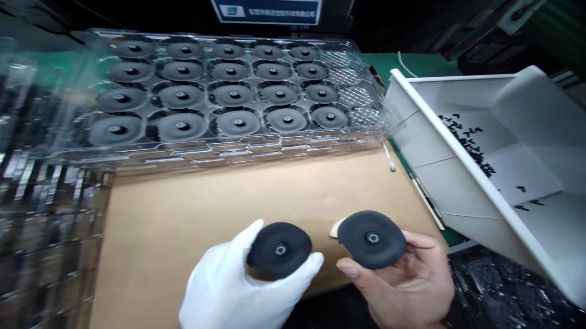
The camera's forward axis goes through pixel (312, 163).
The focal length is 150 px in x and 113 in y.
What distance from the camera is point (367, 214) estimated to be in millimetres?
153

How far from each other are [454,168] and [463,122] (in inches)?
11.28

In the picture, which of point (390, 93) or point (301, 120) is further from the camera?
point (390, 93)

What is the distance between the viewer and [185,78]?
23.8 cm

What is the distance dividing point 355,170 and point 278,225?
0.671 feet

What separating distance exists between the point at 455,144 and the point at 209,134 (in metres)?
0.356

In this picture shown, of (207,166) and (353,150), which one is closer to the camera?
(207,166)

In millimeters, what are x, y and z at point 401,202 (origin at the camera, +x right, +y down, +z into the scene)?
(171, 100, 282)

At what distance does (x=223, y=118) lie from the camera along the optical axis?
22.0 cm

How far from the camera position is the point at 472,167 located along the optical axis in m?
0.203

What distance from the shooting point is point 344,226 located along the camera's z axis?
0.149m

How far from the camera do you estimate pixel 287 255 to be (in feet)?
0.484

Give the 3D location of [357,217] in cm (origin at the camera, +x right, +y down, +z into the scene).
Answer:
(4.7, 7.3, 15.2)

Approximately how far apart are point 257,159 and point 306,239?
194 mm

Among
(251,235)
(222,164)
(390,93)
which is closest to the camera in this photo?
(251,235)

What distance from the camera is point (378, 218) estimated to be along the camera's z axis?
151 mm

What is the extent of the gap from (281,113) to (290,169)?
131 mm

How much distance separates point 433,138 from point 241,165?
1.116 feet

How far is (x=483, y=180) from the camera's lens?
0.648ft

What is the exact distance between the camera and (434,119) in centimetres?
23.2

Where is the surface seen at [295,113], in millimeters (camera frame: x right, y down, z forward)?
(-28, -111, 242)

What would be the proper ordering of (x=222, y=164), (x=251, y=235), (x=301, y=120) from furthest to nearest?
(x=222, y=164) → (x=301, y=120) → (x=251, y=235)

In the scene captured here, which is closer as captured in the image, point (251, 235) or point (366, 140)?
point (251, 235)
